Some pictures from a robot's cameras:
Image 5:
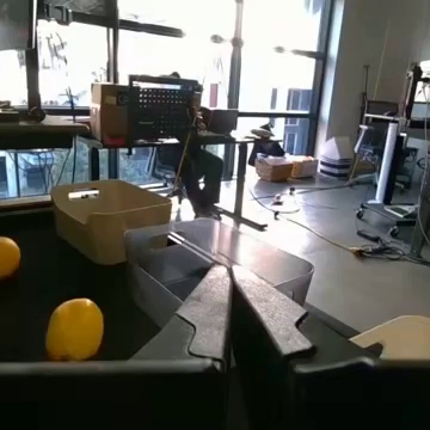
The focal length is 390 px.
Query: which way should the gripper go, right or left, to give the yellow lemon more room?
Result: Right
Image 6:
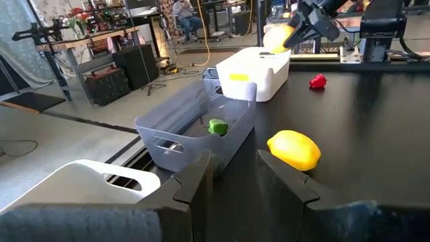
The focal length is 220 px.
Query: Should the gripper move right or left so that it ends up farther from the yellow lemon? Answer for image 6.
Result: Left
